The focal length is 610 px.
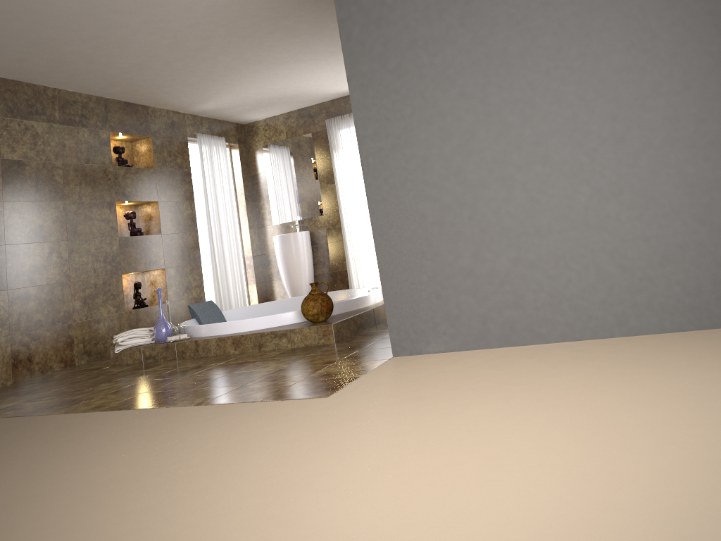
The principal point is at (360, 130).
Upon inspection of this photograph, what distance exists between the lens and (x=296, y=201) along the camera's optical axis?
7898 millimetres

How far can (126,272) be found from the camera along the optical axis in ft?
19.6

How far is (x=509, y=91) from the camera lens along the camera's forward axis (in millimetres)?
3050

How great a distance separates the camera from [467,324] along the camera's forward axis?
302 centimetres

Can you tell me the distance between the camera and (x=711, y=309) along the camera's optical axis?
8.49 ft

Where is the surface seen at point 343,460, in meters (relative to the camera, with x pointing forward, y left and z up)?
(1.72, 0.05, -0.93)

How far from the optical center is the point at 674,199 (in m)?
2.69

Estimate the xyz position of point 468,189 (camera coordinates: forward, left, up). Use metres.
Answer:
(3.09, -0.55, -0.30)

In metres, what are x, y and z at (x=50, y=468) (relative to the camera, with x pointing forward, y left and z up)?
(2.15, 1.10, -1.19)

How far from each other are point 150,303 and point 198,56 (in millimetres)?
2783

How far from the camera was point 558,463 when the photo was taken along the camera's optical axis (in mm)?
1450

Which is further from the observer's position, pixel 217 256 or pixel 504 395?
pixel 217 256

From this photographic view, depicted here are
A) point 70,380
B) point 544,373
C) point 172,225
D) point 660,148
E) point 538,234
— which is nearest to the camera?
point 544,373

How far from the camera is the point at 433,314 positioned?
3.09 meters

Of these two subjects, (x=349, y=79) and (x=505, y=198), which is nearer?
(x=505, y=198)

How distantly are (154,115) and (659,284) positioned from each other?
5568 mm

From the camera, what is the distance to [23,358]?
4.84m

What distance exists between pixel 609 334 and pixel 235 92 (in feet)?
16.3

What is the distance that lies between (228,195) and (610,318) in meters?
5.65

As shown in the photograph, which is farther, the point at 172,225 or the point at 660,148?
the point at 172,225

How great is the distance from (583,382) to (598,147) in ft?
3.75

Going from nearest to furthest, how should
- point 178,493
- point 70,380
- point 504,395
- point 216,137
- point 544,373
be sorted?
point 178,493
point 504,395
point 544,373
point 70,380
point 216,137

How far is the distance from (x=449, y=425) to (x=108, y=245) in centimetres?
480
